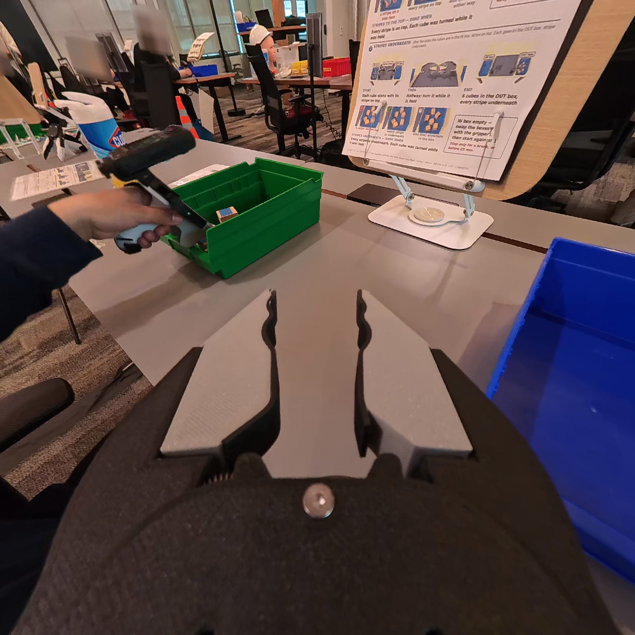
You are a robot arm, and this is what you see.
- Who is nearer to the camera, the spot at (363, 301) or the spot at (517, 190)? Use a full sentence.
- In the depth comparison of the spot at (363, 301) and the spot at (517, 190), the closer one is the spot at (363, 301).
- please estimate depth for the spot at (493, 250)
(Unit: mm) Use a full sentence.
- The spot at (493, 250) has a depth from the camera of 489 millimetres.
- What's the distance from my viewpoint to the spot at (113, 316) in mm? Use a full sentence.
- In camera coordinates, the spot at (113, 316) has a depth of 434 millimetres.
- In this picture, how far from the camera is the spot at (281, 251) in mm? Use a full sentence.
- In camera coordinates, the spot at (281, 251) has a depth of 532 millimetres.
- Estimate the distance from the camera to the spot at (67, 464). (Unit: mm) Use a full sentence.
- Along the camera's viewing axis, the spot at (67, 464) is 1009 millimetres out.
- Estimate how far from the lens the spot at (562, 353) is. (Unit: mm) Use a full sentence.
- Looking through the camera, the spot at (562, 353) is about 330 millimetres away.
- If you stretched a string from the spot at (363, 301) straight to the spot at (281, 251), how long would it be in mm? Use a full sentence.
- Going straight from the spot at (363, 301) to the spot at (281, 251) covers 437 millimetres.
